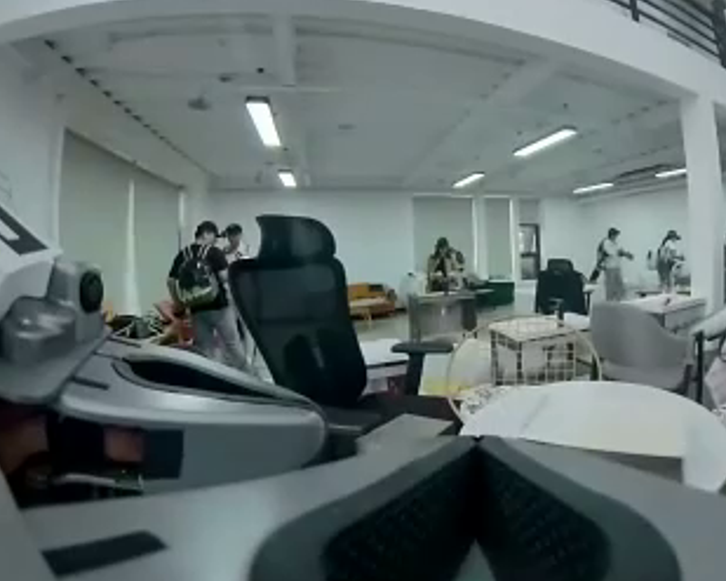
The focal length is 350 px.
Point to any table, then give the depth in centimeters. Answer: (x=595, y=419), 45 centimetres
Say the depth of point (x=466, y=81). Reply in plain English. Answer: The distance from the camera to point (x=466, y=81) is 289 centimetres.
